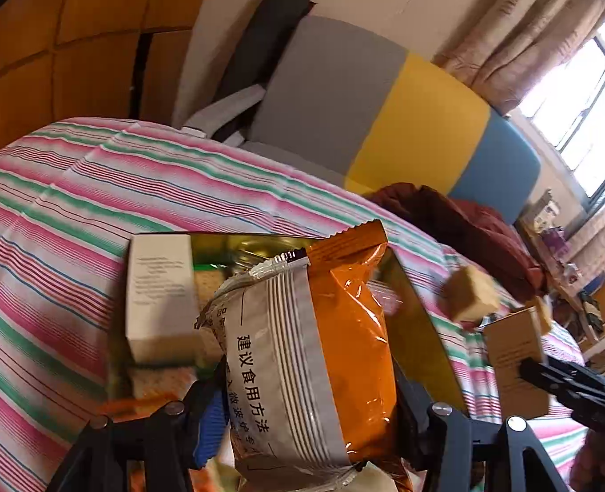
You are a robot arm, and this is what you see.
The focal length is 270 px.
Is the snack packet @ (313, 362) farther from the camera than pixel (149, 139), or is it the other way around? Not visible? Then just say "skip".
Between the snack packet @ (313, 362) and pixel (149, 139), the object deeper in the scene is pixel (149, 139).
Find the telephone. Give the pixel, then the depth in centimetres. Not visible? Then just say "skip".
skip
